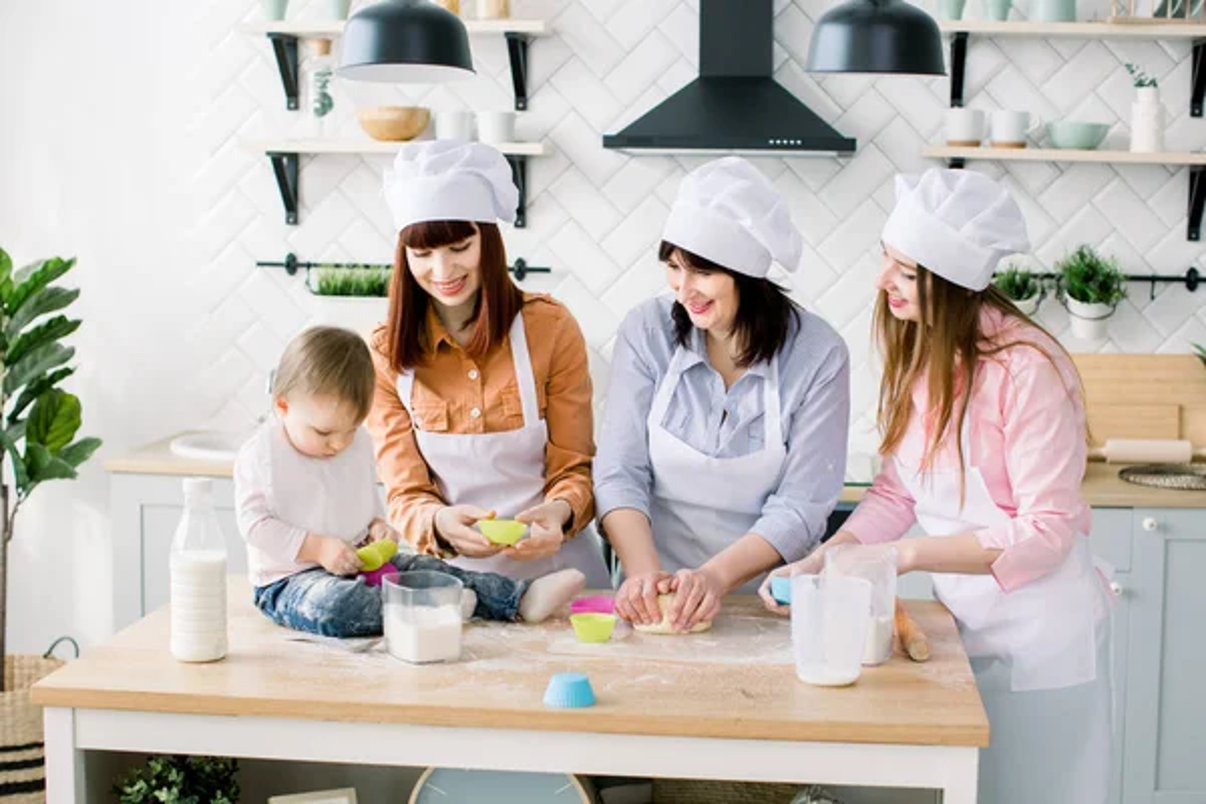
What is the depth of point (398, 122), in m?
4.336
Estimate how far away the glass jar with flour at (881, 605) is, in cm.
223.8
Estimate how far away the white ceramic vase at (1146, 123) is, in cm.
422.7
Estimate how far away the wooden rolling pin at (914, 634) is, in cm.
227.3
